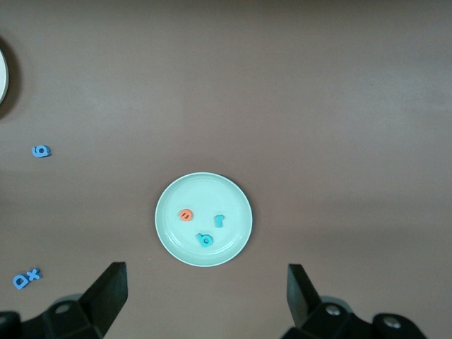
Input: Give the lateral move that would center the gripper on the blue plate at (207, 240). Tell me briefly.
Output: Estimate: 2.7 cm left.
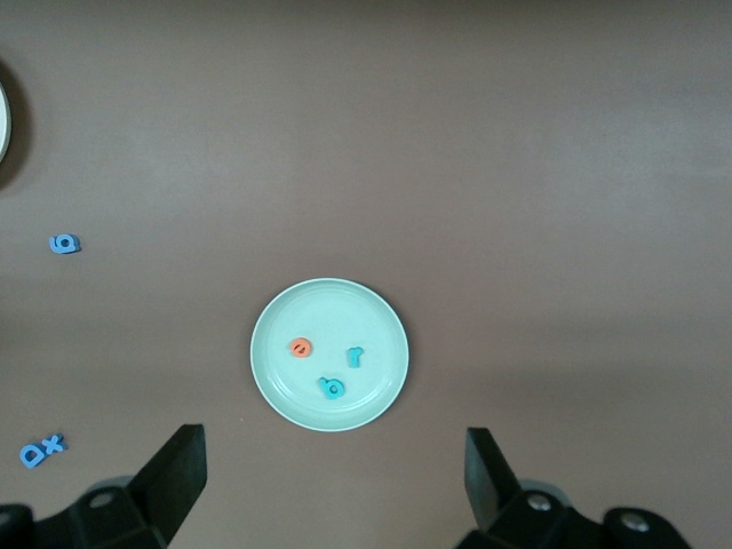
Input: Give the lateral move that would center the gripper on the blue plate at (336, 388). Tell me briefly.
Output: Estimate: 2.7 cm left.
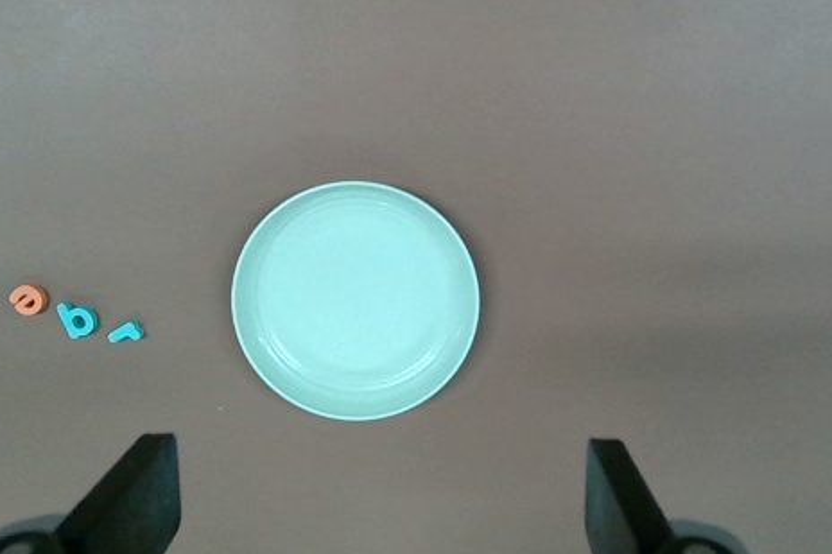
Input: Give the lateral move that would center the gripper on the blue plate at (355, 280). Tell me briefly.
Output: Estimate: 5.0 cm left.
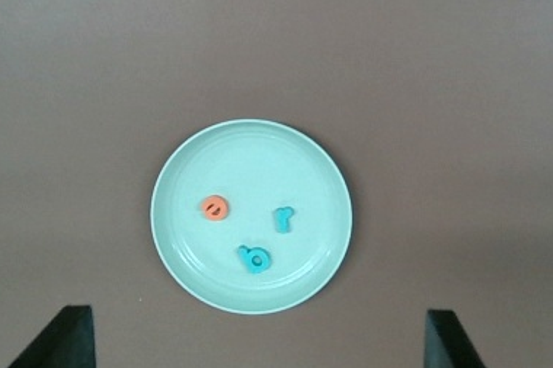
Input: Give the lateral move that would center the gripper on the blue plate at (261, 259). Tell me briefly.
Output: Estimate: 2.7 cm left.
